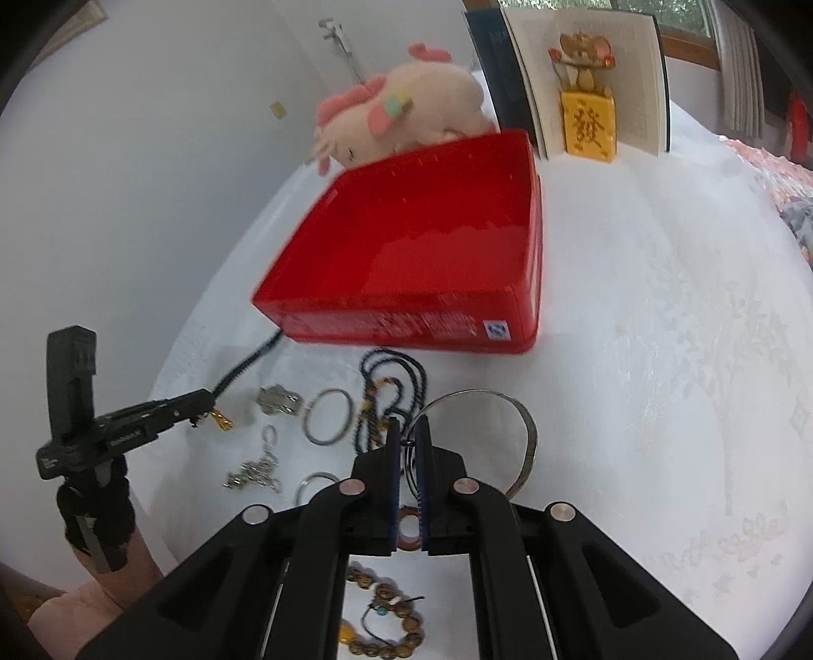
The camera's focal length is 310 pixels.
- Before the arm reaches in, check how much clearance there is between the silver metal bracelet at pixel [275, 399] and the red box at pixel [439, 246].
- 0.047 m
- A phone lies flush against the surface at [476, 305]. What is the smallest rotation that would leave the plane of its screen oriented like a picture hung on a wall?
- 3 degrees
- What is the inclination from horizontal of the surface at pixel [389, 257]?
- 0 degrees
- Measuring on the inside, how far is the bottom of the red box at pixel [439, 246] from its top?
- 0.065 m
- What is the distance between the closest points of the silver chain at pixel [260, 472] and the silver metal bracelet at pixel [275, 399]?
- 0.012 m
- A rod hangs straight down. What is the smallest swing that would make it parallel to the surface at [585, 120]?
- 6 degrees
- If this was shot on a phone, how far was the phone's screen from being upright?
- 47 degrees
